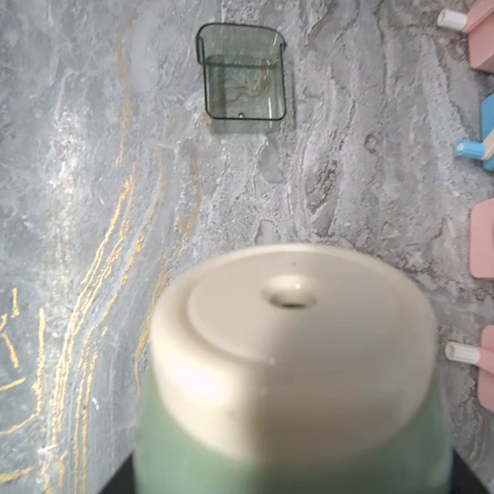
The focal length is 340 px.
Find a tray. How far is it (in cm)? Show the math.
Position in the image: (244, 79)
Opposite edges: (240, 24), (242, 131)
Apparent span = sqrt((242 - 240)^2 + (131 - 24)^2) = 107 px
Actual span: about 7.2 cm
Distance from the camera = focal length * actual span / apparent span = 340 * 7.2 / 107 = 22.9 cm
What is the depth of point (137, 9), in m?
0.226
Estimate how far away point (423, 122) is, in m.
0.272
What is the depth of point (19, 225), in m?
0.193
